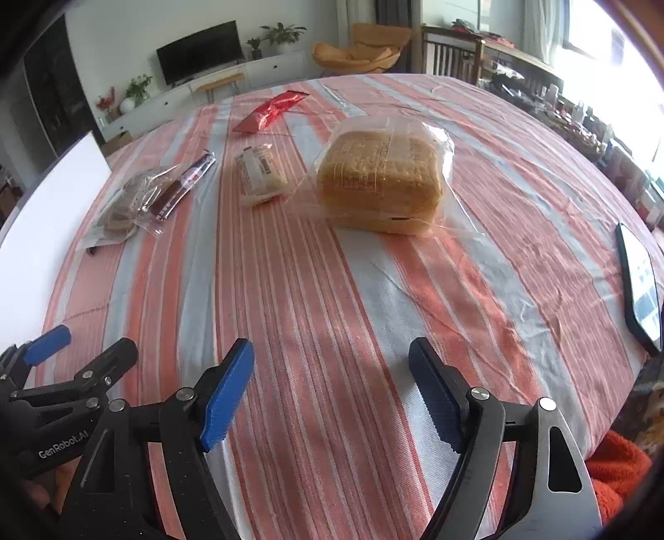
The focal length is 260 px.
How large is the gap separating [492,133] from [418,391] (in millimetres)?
348

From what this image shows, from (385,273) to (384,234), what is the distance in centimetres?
3.2

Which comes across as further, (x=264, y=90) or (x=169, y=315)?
(x=264, y=90)

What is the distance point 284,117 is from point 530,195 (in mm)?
320

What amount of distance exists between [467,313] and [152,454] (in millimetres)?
194

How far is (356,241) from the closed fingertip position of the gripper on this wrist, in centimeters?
6.8

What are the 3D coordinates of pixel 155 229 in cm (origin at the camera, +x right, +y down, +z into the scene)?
(-15.8, -4.1, 19.3)

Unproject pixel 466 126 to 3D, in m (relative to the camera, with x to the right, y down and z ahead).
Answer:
(0.188, -0.201, 0.270)

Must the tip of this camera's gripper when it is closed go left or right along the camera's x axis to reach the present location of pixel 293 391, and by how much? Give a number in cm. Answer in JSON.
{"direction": "left", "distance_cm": 1.8}

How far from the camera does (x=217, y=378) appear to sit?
7.9cm

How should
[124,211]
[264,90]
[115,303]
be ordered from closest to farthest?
[115,303], [124,211], [264,90]

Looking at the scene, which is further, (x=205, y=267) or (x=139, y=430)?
(x=205, y=267)

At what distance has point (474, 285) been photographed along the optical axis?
0.14 metres

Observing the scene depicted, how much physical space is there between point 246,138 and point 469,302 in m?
0.30

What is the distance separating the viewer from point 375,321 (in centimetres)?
12.9

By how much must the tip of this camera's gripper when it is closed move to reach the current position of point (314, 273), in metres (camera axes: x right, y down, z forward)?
(-0.009, -0.037, 0.022)

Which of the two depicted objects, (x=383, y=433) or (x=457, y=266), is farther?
(x=457, y=266)

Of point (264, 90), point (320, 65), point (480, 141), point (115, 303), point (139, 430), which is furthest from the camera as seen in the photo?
point (320, 65)

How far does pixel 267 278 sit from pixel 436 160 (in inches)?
4.90

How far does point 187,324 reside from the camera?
13.7 cm

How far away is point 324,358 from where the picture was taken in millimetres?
120

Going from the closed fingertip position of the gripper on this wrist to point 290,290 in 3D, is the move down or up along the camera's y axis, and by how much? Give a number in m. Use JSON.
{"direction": "up", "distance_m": 0.027}

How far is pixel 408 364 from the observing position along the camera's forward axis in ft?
0.38

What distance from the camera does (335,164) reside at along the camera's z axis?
13.5cm

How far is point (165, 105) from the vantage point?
70.46 inches

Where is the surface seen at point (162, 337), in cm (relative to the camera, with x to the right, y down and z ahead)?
(-10.3, 3.9, 13.2)

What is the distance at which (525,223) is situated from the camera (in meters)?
0.16
